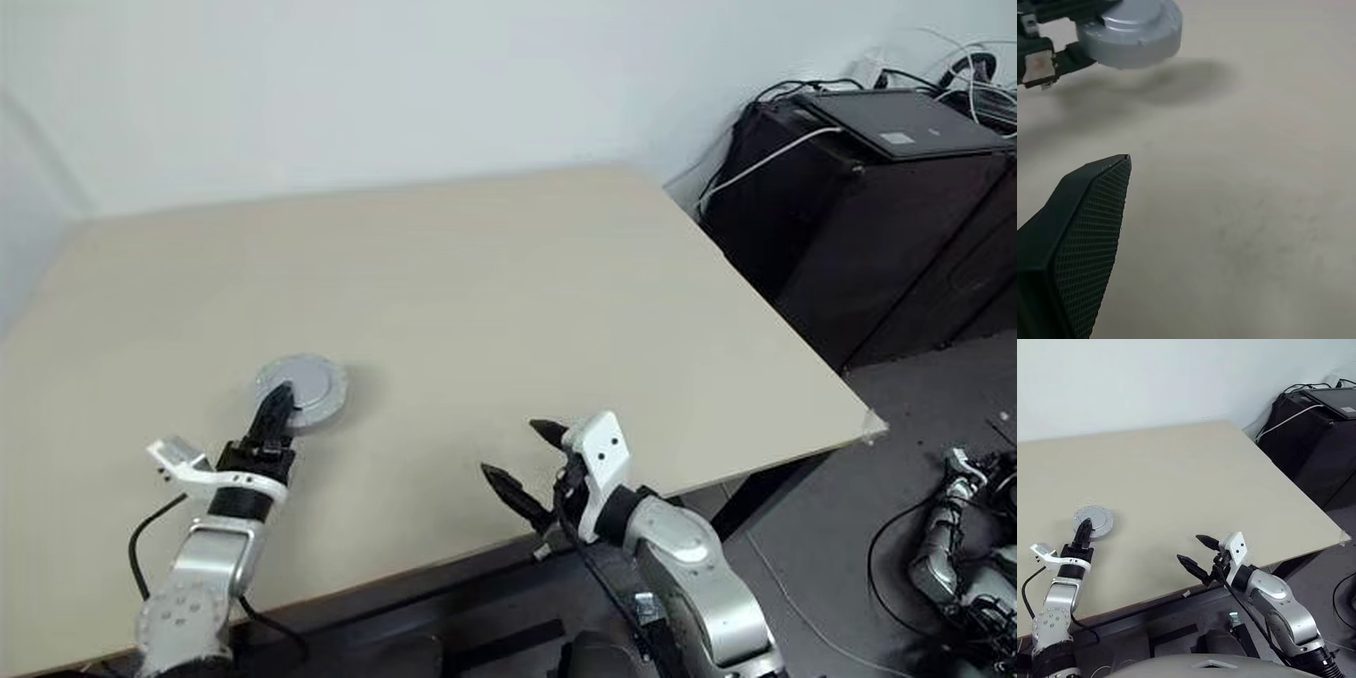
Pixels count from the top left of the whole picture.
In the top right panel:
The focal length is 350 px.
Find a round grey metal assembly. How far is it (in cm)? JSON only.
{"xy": [1130, 27], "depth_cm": 26.7}
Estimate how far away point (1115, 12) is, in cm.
26.9
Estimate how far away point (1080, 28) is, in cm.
27.1
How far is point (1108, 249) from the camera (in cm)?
8.2
